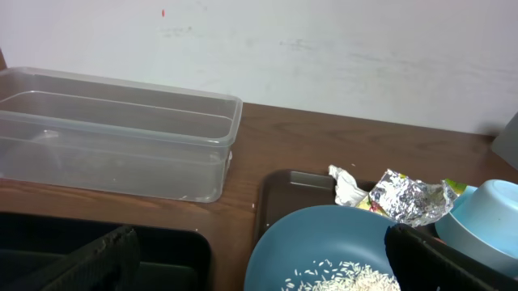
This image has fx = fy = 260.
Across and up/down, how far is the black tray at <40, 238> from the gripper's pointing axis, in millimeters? The in-plane displacement from the gripper axis to the black tray at <40, 238> amounts to 199mm left and 107mm down.
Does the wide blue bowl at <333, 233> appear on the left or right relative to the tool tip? To line up with the wide blue bowl at <333, 233>, the gripper must shift right.
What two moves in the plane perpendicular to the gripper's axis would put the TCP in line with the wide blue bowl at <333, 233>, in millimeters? The alignment correction needed for the wide blue bowl at <333, 233> in the gripper's own frame is 81mm right and 141mm down.
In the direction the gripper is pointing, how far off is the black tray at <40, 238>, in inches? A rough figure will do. Along the gripper's pointing direction, the black tray at <40, 238> lies ahead of the fingertips by 4in.
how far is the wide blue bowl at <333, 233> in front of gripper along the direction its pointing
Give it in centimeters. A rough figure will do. The forward distance from the fingertips along the tool axis to the wide blue bowl at <333, 233> is 15cm.
